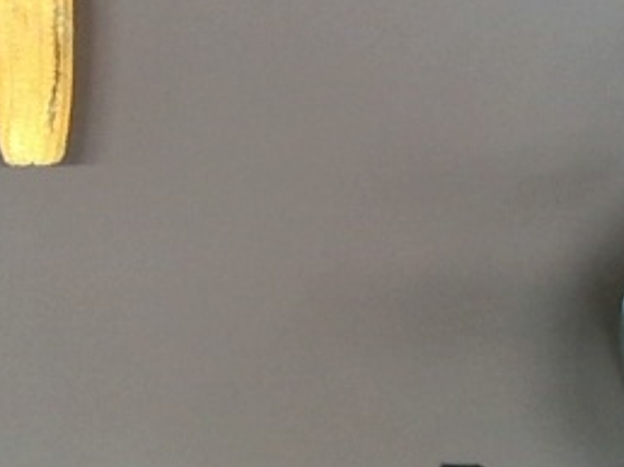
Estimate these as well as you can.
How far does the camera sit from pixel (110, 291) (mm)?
575 mm.
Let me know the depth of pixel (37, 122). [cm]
50.4 cm.
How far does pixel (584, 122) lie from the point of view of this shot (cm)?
57.4 cm.
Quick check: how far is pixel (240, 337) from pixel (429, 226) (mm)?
136 mm.
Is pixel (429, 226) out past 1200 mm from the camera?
No.
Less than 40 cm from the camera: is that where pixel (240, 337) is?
No.
